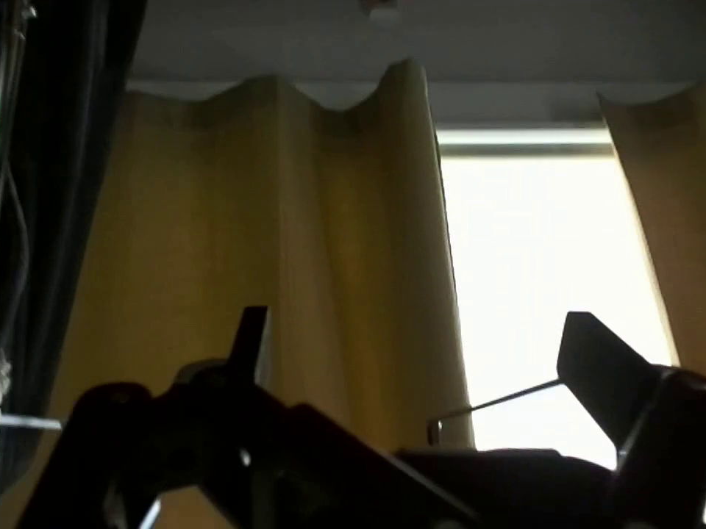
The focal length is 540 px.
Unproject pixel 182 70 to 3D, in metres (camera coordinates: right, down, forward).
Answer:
(-0.437, -0.496, 1.353)

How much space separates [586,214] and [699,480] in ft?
4.552

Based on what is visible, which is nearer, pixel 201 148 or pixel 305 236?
pixel 305 236

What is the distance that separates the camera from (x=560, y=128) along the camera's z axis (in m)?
1.428

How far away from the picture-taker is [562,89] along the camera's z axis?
1.487m

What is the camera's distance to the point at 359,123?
1.212 meters

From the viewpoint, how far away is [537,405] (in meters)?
1.149

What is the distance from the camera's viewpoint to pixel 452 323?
98.7 cm

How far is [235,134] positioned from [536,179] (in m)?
0.755

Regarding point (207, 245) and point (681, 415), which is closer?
point (681, 415)

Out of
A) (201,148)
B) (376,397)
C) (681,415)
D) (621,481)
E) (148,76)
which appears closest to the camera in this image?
(621,481)

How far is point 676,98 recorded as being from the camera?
1.380 m

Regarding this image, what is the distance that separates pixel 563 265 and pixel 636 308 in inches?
7.17

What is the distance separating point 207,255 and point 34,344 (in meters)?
0.543

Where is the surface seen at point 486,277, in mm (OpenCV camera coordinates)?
(306, 30, 1275)

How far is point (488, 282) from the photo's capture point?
50.04 inches

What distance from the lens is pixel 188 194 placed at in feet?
3.538

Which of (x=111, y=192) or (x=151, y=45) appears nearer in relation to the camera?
(x=111, y=192)

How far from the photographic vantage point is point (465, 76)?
1.460 m

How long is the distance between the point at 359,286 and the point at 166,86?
67.4 centimetres

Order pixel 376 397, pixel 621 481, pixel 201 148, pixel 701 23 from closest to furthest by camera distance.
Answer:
pixel 621 481, pixel 376 397, pixel 201 148, pixel 701 23

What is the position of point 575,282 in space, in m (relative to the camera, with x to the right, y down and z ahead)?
(0.513, 0.042, 1.296)

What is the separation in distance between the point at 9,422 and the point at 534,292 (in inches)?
43.50
